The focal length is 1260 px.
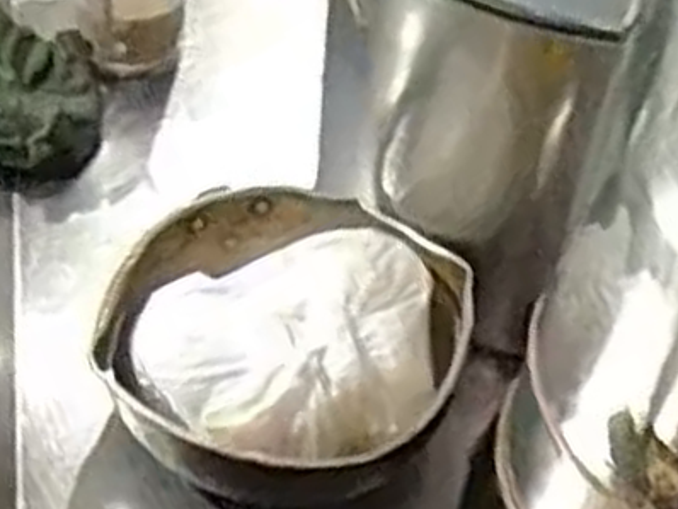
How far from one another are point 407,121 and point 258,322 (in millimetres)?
168

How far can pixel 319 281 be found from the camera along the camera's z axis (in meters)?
0.672

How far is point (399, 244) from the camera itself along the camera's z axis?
2.322 ft

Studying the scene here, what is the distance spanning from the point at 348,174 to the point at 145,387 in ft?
0.689

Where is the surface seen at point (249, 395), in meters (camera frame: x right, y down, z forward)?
(-0.044, 0.069, 0.615)

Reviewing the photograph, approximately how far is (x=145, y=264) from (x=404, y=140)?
0.556 feet

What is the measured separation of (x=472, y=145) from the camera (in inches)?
28.57

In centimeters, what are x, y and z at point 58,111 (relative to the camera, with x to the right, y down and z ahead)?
(-19.0, -9.7, 84.7)

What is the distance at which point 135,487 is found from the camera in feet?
2.258

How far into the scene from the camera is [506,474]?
2.050ft

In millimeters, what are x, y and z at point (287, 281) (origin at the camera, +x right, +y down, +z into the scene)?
(-28, 15, 672)

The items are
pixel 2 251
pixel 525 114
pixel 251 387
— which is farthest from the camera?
pixel 2 251

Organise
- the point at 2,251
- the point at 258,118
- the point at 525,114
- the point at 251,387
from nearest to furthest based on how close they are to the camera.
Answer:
the point at 251,387, the point at 525,114, the point at 2,251, the point at 258,118

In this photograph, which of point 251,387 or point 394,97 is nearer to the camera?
point 251,387

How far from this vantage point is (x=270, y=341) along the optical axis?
642mm

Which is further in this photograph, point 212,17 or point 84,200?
point 212,17

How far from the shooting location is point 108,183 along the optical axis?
85.4cm

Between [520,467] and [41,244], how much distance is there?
0.376 metres

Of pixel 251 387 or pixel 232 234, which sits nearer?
pixel 251 387

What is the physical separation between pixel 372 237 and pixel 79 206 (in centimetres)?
23.6

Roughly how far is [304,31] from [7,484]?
490 millimetres

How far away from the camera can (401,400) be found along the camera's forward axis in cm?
65.3

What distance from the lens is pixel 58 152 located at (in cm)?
84.0
